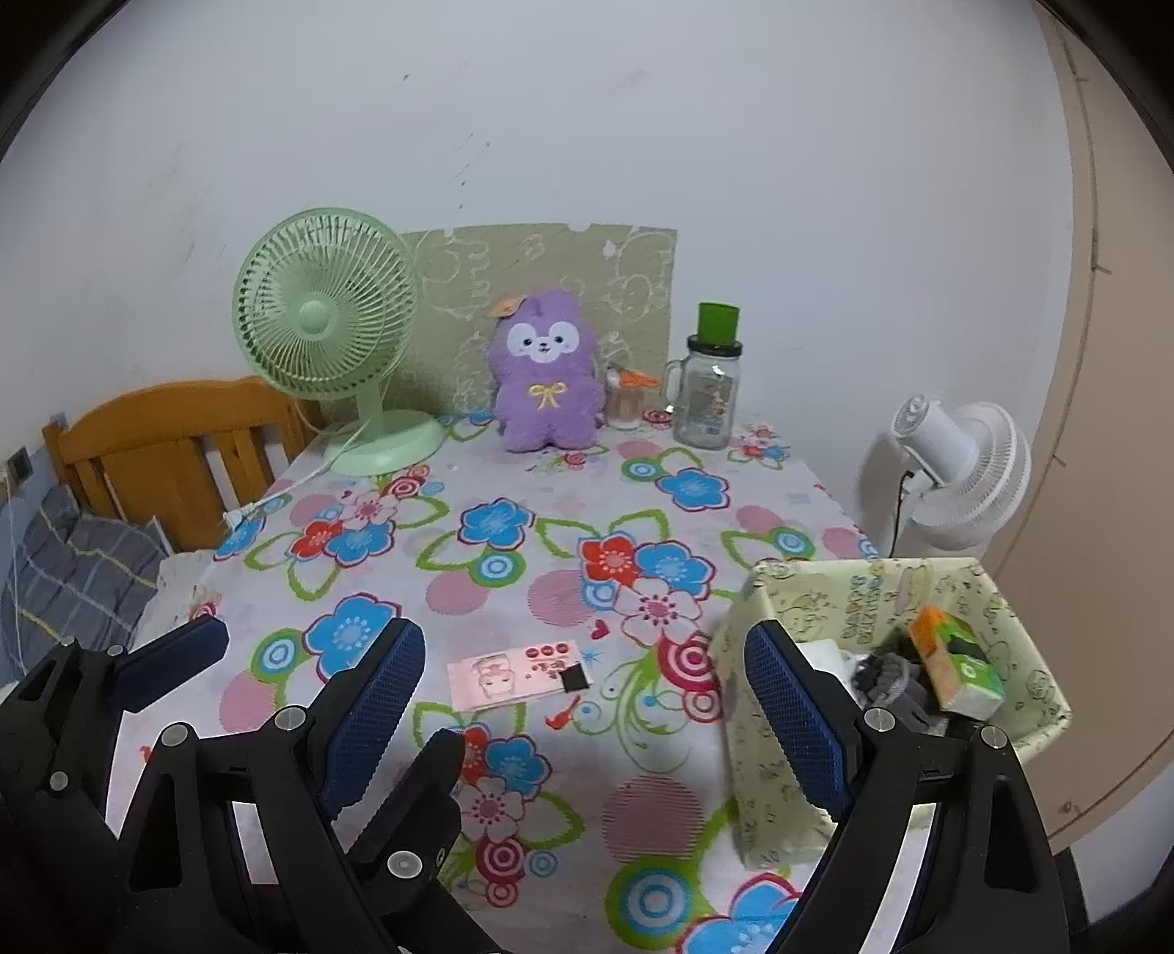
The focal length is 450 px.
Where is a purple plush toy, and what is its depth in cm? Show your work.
Position in the image: (547, 374)
Opposite edges: (494, 376), (596, 366)
Span in the image = sqrt((596 - 494)^2 + (376 - 366)^2) = 102 px
Physical span: about 13.2 cm
Distance from the camera = focal length * physical span / span in the image = 450 * 13.2 / 102 = 58.2 cm
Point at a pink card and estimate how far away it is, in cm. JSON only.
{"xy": [514, 671], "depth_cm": 28.2}
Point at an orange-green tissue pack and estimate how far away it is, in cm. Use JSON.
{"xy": [954, 668], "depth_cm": 17.2}
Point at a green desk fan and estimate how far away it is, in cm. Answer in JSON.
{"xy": [327, 323], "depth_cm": 36.9}
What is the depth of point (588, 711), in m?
0.268
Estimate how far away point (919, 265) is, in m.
0.556
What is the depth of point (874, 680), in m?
0.211
